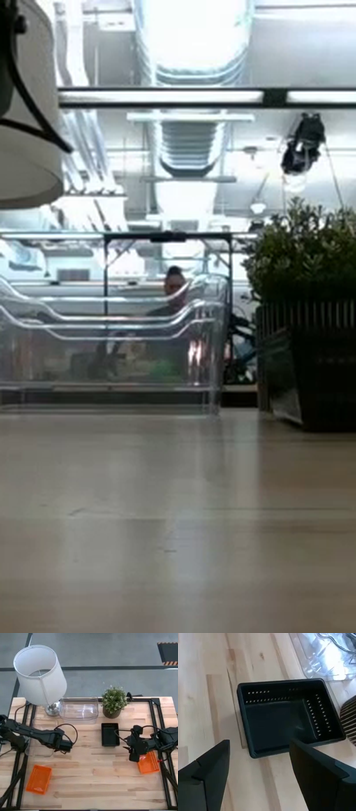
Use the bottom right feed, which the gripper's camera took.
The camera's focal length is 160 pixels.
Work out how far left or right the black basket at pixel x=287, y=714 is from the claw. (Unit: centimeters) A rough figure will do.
Maybe 6 cm to the right.
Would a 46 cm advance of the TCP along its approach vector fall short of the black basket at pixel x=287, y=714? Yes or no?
No
